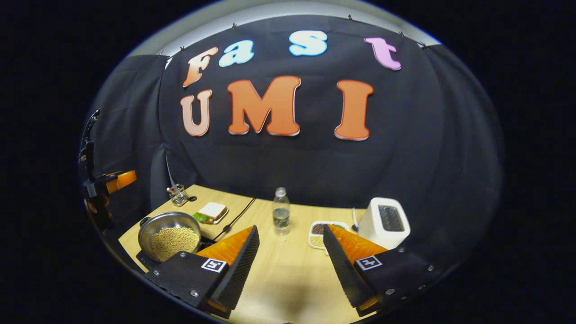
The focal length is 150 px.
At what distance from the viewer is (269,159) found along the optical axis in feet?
2.02

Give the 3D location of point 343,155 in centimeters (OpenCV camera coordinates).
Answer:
(22.4, -9.2, 53.5)

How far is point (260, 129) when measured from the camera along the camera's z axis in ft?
1.81

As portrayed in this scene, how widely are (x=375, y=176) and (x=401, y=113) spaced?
0.32m

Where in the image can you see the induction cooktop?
[146, 260]

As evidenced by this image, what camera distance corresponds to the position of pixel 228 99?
522 mm

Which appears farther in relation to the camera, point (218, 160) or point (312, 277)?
point (218, 160)

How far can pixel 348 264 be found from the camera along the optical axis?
70mm

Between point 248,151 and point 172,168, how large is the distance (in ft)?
2.22

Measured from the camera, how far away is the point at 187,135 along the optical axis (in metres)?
0.66

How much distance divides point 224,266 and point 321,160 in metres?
0.55

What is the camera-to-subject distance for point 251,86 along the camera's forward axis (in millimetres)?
472

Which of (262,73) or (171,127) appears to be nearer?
(262,73)

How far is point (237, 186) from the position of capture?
729 mm

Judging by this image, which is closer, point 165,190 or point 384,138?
point 384,138

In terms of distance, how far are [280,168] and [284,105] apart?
29.0cm

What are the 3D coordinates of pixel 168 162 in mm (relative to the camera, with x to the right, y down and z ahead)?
(-834, -107, 807)

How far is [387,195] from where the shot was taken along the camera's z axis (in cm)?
56.2

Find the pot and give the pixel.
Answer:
[169,230]
